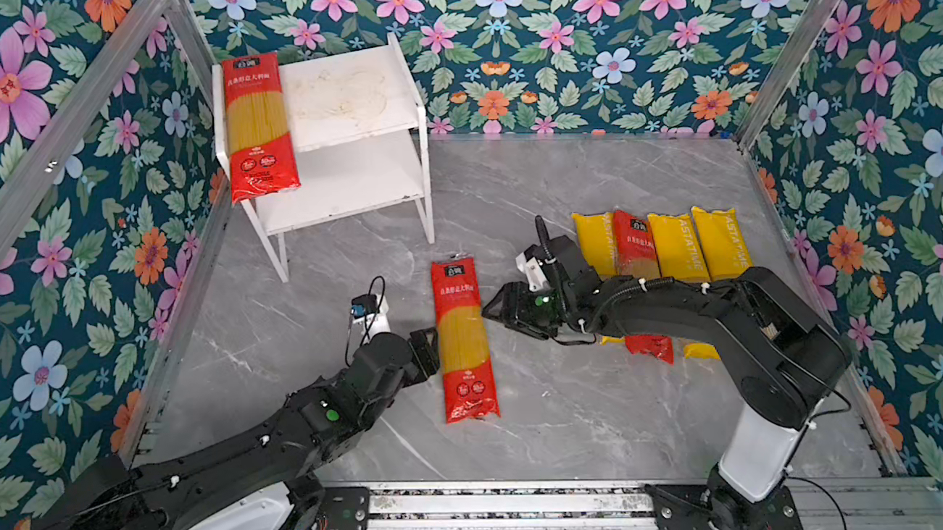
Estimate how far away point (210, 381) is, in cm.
89.5
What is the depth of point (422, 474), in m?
0.80
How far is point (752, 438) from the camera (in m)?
0.58
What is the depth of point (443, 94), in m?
1.19
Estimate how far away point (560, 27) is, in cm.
105.1
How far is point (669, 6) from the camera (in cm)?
101.3
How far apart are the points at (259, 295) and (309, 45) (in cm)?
50.5
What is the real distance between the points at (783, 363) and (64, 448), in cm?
93.1
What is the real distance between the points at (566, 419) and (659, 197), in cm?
51.6
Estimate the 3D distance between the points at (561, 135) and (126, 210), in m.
0.89
